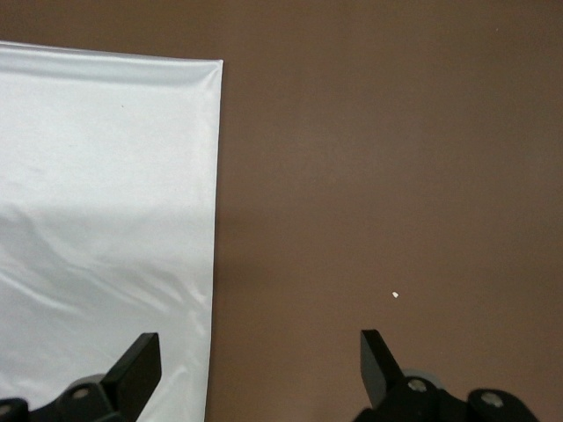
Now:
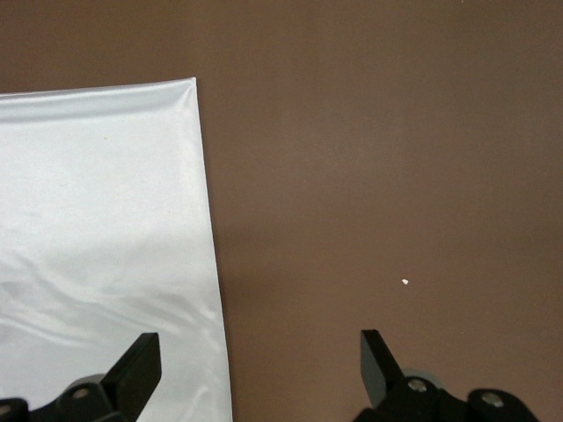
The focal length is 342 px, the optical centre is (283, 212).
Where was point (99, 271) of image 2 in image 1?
[96, 237]
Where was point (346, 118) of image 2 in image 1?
[364, 125]
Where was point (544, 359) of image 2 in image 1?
[514, 388]
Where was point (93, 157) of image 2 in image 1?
[107, 123]
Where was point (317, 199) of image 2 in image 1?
[323, 200]
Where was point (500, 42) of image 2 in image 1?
[526, 76]
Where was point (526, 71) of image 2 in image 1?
[546, 109]
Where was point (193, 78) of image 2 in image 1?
[221, 61]
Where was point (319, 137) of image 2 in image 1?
[336, 140]
